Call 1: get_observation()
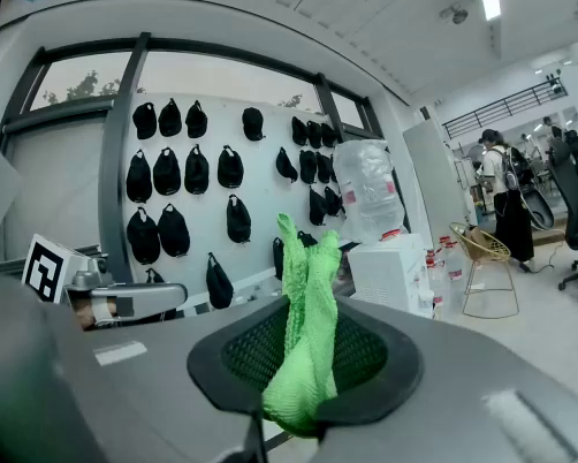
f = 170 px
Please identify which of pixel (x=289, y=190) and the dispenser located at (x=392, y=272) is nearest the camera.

The dispenser located at (x=392, y=272).

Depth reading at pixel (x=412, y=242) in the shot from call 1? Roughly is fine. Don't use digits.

Sixty-seven centimetres.

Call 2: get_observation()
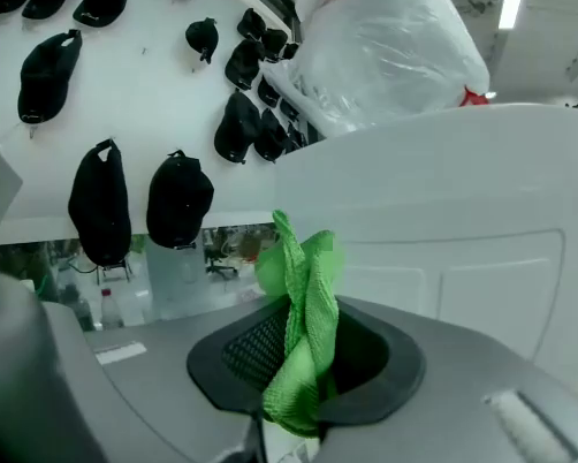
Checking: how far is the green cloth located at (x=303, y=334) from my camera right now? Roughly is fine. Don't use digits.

Nine centimetres.

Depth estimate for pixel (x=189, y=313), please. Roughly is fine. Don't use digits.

Fifty-nine centimetres.

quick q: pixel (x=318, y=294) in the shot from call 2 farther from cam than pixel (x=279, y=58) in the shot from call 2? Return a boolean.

False

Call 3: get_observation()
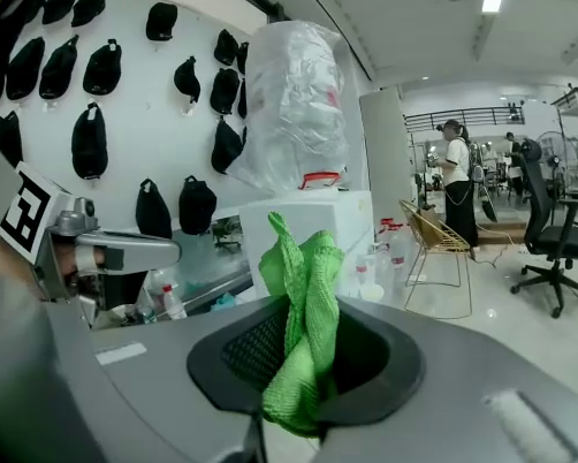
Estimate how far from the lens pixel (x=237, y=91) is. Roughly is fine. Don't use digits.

Seventy-five centimetres.

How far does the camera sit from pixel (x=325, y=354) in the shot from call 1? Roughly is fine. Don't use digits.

Eight centimetres.

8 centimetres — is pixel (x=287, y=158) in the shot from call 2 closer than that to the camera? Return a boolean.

False

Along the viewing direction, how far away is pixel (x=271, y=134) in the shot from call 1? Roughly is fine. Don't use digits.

One hundred sixteen centimetres.

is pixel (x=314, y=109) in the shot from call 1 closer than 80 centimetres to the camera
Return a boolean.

False

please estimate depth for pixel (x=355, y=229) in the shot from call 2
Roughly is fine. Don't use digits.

Ten centimetres.

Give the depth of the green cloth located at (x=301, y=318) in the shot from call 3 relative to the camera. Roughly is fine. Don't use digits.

Nine centimetres.

